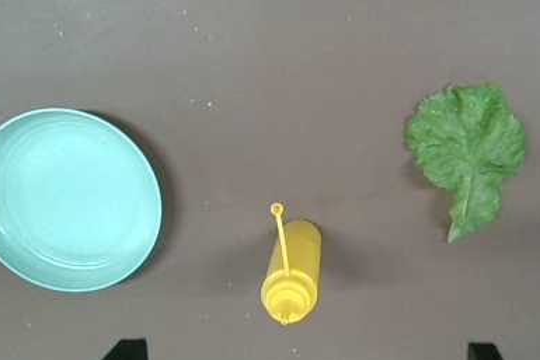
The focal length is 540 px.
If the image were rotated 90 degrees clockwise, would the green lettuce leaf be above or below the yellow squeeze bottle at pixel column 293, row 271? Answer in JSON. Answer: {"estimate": "below"}
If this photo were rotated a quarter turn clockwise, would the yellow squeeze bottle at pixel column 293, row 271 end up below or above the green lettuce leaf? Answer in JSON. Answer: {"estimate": "above"}
